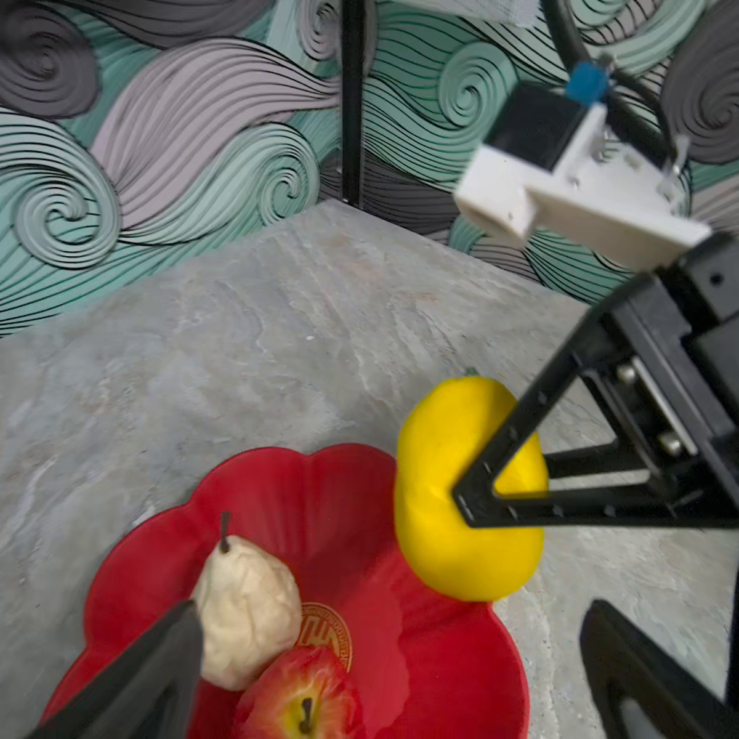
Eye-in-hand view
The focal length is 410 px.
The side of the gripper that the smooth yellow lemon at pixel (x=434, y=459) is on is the right.
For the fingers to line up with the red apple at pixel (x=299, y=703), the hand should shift 4 cm to the left.
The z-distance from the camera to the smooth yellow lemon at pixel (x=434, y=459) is 15 cm.
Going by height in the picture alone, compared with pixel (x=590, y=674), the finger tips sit higher.
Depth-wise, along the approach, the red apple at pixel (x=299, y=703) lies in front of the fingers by 5 cm.
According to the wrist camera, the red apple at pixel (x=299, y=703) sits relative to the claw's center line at 13 cm down.
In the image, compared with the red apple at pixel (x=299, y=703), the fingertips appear higher.
